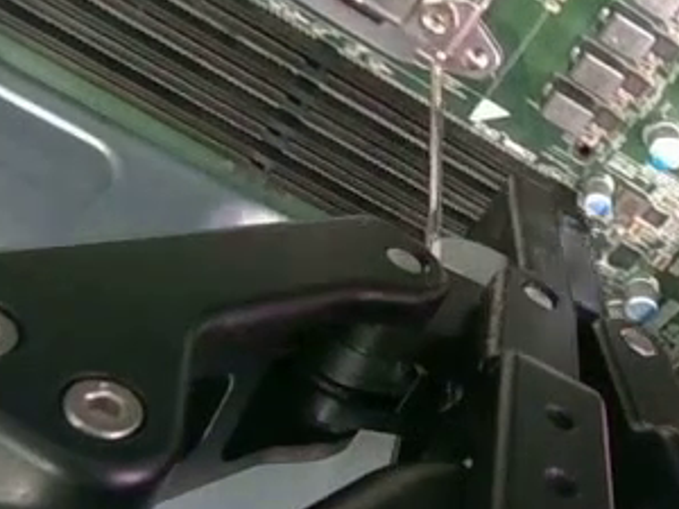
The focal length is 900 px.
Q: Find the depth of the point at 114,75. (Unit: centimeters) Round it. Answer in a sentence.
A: The estimated depth of the point at 114,75 from the camera is 22cm.
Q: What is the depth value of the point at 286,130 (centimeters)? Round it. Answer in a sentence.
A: From the look of it, the point at 286,130 is 22cm from the camera.
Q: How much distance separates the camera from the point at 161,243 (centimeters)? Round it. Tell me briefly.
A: The point at 161,243 is at a depth of 9cm.
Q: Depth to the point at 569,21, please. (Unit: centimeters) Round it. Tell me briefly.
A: The point at 569,21 lies at roughly 19cm from the camera.
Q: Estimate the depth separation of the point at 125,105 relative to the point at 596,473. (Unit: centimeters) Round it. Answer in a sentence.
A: The point at 125,105 sits deeper in the scene than the point at 596,473, by 14cm.
